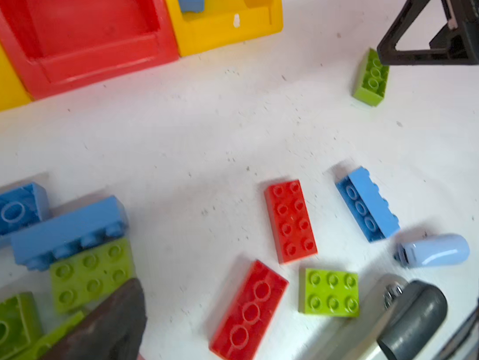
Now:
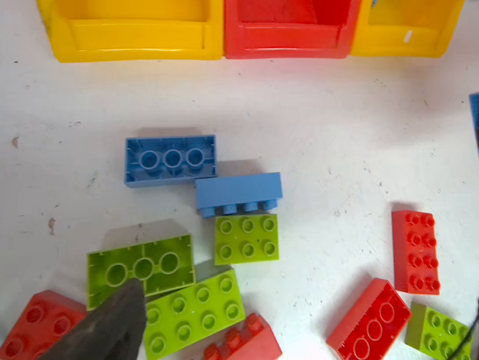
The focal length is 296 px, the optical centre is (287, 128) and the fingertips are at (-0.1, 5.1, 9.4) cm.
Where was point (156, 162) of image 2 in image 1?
out of view
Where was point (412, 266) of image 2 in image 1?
[283, 236]
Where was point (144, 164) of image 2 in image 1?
out of view
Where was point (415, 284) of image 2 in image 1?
[288, 252]
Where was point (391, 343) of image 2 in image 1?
[270, 317]
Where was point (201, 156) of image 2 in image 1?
[20, 208]
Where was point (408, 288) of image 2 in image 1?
[283, 258]
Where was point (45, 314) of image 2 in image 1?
out of view
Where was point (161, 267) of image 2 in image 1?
out of view
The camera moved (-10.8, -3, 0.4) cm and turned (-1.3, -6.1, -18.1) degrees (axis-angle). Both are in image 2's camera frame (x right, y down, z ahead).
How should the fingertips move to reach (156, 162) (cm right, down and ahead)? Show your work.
Same point in image 1: out of view, so can't triangulate
Depth by eye ≈ 21.7 cm
Right of the camera = (x - centre x) × depth / focal length = (156 - 287) × 21.7 / 296 = -9.6 cm
Down from the camera = (y - centre y) × depth / focal length = (162 - 128) × 21.7 / 296 = 2.5 cm
Offset = (right, down, depth) - fingertips = (-9.6, 2.5, 21.7) - (-0.1, 5.1, 9.4) = (-9.5, -2.6, 12.3) cm
Would the fingertips close on that exact spot? no
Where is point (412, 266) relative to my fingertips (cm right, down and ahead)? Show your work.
Same point in image 1: (283, 236)
Lens distortion: small
Without the rotation = (283, 236) rotated by (1.3, 6.1, 18.1) degrees = (282, 227)
Parallax in x = 282 - 412 = -130 px
Pixels from centre = 282 - 287 = -5 px
Depth = (focal length × move right - pixels from centre × move ahead) / parallax = (296 × (-10.8) - (-5) × 0.4) / (-130) = (-3196.8 - (-2)) / (-130) = -3194.8 / (-130) = 24.6 cm
Right of the camera ≈ 10.4 cm
Down from the camera ≈ 10.8 cm
Offset = (right, down, depth) - fingertips = (10.4, 10.8, 24.6) - (-0.1, 5.1, 9.4) = (10.5, 5.7, 15.2) cm
Would the fingertips close on that exact spot? no
